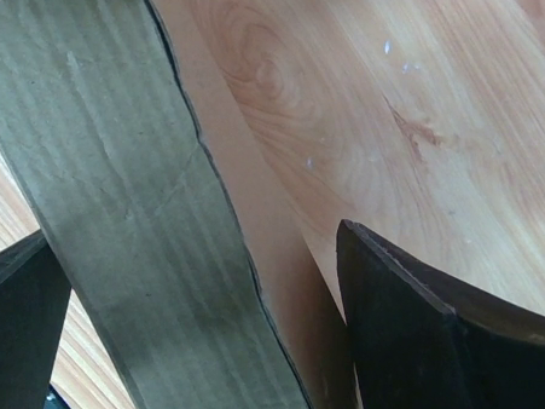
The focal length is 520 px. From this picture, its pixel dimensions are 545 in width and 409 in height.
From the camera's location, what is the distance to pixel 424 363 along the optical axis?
9.0 cm

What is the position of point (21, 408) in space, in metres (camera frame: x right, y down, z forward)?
(-0.052, 0.042, 0.103)

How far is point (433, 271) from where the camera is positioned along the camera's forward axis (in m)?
0.109

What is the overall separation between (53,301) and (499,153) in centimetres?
17.9

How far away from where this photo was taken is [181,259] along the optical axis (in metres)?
0.113

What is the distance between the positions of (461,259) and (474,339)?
0.548 feet

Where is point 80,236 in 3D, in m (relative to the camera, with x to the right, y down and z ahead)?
(-0.042, 0.007, 0.111)

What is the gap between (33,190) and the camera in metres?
0.106

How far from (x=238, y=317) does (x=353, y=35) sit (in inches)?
5.19

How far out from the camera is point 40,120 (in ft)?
0.333

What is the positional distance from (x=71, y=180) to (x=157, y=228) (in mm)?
21

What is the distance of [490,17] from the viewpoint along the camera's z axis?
0.672 ft

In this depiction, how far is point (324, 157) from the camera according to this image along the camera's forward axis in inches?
8.56

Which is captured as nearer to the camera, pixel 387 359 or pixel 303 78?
pixel 387 359

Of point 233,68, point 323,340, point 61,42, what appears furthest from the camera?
point 233,68

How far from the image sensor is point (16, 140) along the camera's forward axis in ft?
0.334

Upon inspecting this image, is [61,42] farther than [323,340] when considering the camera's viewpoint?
No

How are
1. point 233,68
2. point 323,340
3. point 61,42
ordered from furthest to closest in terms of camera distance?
point 233,68
point 323,340
point 61,42

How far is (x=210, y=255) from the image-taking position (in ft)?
0.371

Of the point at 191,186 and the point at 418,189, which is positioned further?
the point at 418,189

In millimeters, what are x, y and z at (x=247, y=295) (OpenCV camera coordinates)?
(-6, 20, 115)

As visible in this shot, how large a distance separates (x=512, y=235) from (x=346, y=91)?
9.3 cm
